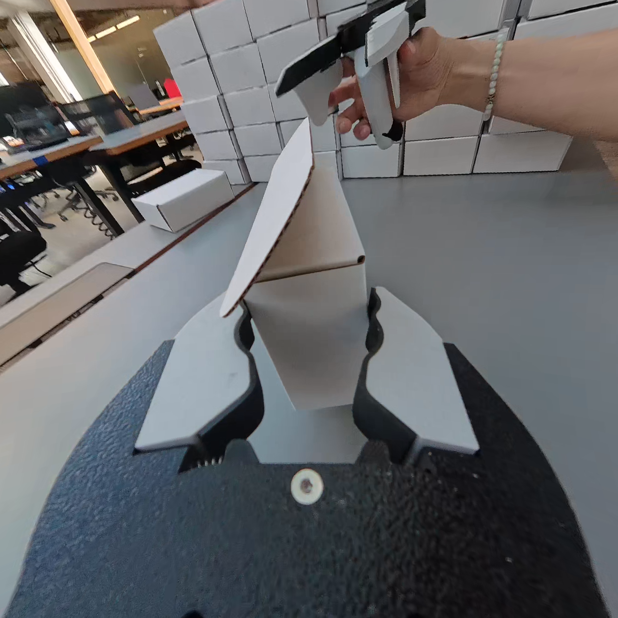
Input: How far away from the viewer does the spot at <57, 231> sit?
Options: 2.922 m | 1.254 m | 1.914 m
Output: 2.922 m
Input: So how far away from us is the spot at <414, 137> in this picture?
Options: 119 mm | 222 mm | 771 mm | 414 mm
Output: 414 mm
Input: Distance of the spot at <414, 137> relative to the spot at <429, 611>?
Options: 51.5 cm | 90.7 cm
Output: 51.5 cm
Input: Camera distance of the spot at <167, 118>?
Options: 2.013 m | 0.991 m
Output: 2.013 m
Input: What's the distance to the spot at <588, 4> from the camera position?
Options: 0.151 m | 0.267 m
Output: 0.267 m
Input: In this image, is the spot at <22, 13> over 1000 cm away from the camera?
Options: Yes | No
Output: No
